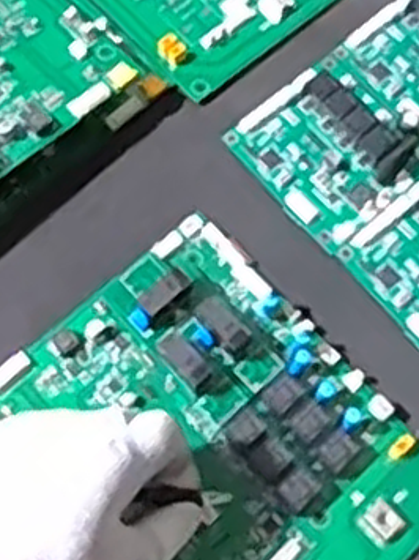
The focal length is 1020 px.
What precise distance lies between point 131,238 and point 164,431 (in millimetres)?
145

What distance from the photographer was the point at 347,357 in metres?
0.549

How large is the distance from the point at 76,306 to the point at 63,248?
0.036 metres

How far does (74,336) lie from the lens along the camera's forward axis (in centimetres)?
54.3

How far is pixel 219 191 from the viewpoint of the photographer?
577 millimetres

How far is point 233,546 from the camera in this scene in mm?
518

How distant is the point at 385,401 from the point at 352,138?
149 millimetres

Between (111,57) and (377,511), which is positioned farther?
(111,57)

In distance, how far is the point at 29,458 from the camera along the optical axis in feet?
1.424

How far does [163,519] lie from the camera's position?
0.460m

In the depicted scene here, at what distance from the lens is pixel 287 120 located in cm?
59.3

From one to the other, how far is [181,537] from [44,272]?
0.549 ft

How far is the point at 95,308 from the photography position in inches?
21.59

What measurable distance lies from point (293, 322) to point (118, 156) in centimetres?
13.8

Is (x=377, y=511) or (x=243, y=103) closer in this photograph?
(x=377, y=511)

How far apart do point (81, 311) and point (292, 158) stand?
0.149 m

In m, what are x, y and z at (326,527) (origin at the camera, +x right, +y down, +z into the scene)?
(0.057, 0.118, 0.520)

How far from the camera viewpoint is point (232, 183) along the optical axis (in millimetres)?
581

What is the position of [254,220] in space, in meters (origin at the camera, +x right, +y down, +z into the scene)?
(0.025, -0.034, 0.575)

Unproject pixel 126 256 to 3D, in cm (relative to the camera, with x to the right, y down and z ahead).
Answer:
(-4.5, -1.3, 56.0)
